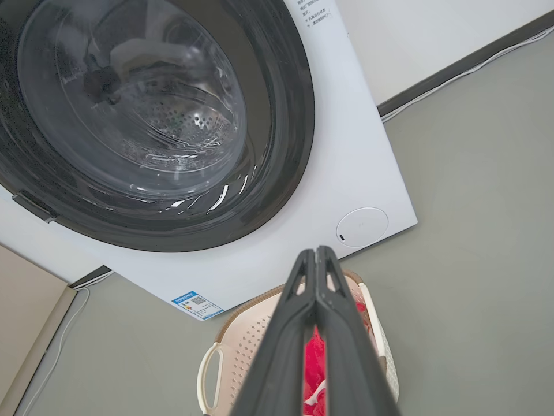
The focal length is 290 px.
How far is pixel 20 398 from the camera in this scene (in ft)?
3.515

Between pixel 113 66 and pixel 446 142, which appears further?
pixel 446 142

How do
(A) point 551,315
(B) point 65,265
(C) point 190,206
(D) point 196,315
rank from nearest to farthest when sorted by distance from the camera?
(A) point 551,315 → (C) point 190,206 → (D) point 196,315 → (B) point 65,265

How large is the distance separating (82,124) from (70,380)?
0.936 m

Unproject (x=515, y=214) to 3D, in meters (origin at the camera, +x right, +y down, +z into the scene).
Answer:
(0.402, 0.011, 0.430)

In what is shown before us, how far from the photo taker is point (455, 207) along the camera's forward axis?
0.510 meters

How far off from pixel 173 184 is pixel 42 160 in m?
0.186

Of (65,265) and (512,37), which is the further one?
(65,265)

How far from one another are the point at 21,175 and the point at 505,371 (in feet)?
2.409

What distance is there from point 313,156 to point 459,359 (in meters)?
0.361

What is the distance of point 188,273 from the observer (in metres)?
0.618

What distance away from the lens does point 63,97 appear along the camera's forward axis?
431 mm

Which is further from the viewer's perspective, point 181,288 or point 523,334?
point 181,288

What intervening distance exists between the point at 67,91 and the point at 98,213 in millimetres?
191

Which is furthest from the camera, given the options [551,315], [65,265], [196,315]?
[65,265]

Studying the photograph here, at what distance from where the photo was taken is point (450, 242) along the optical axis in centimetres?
47.5

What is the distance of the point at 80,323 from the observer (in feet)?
3.851

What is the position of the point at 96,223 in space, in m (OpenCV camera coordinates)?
(-0.299, 0.027, 0.508)

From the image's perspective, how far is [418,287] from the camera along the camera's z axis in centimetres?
46.7

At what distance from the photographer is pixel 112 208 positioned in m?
0.505

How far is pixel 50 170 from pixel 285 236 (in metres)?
0.390

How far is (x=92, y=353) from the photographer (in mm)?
989

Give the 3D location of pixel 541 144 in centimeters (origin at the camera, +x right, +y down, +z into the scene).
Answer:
(49.8, -12.1, 47.1)
